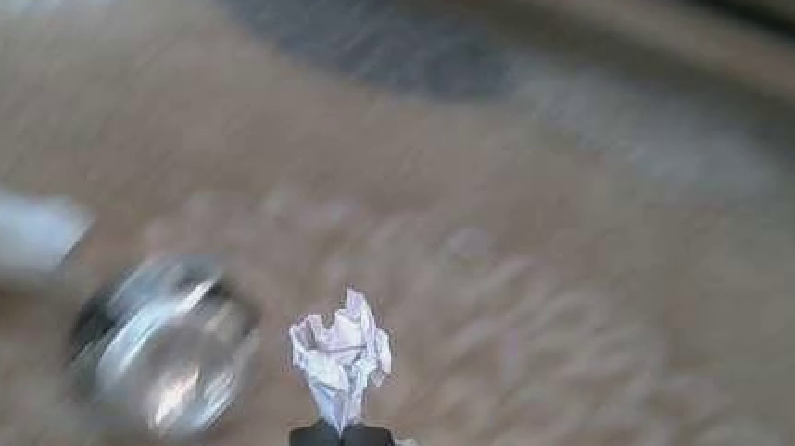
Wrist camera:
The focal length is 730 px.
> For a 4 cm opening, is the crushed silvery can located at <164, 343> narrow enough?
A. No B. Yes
A
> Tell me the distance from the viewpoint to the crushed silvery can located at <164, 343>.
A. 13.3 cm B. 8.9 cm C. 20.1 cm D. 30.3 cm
D
